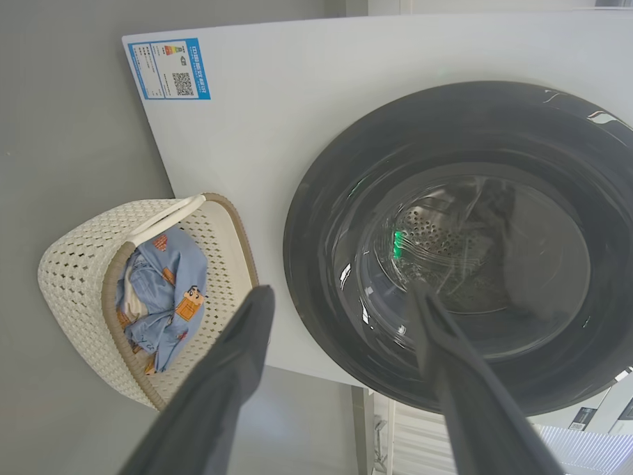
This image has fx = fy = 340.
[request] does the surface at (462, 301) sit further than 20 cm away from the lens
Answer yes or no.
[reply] yes
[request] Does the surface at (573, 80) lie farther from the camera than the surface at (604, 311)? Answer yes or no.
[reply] no
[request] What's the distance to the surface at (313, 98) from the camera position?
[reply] 37.3 cm
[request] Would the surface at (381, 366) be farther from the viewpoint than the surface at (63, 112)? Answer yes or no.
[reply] yes
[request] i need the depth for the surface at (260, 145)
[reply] 42.9 cm
